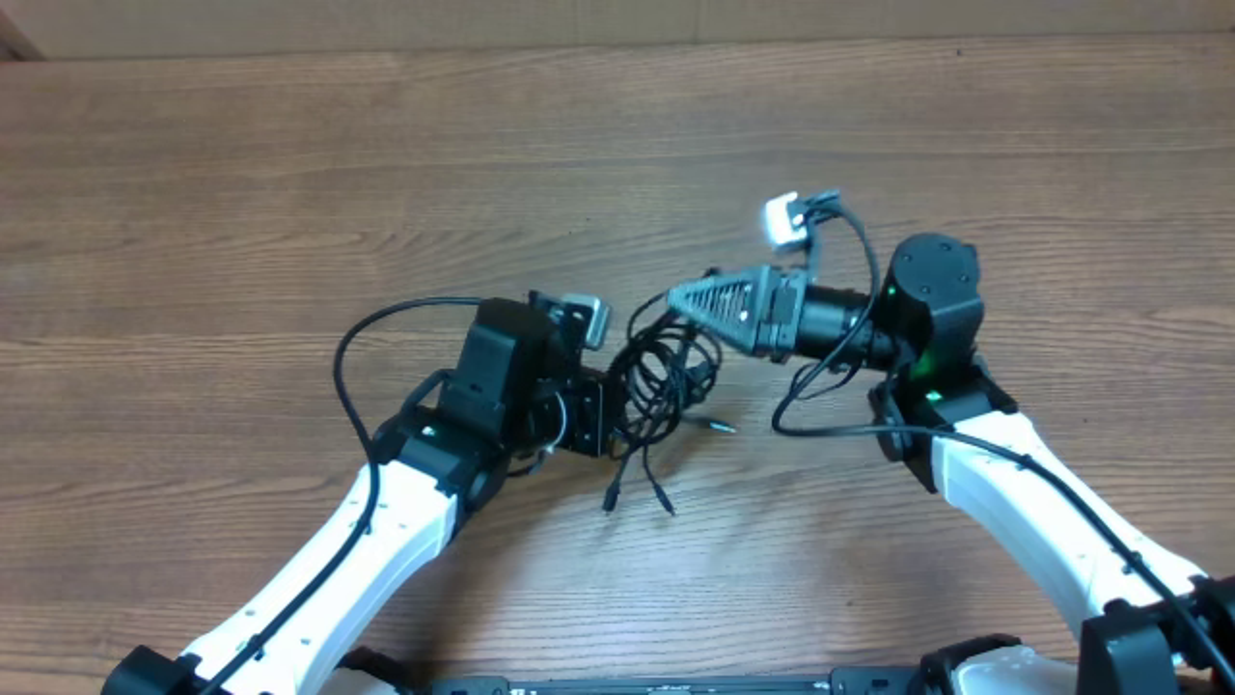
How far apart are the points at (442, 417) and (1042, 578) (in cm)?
40.2
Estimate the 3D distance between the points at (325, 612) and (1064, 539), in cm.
40.5
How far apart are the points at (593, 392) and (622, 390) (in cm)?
9.0
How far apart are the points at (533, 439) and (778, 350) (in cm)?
20.0
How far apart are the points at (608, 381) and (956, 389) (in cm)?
26.3
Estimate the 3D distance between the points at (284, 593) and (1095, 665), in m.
0.42
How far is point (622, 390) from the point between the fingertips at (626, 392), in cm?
1.8
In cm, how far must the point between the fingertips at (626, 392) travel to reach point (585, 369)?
8.5
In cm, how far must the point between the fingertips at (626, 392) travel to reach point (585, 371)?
9.1
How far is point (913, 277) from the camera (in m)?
0.58
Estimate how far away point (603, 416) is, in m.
0.71
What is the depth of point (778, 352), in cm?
64.1
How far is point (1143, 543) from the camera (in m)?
0.47
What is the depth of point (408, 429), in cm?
59.1
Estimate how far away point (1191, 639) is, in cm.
45.5
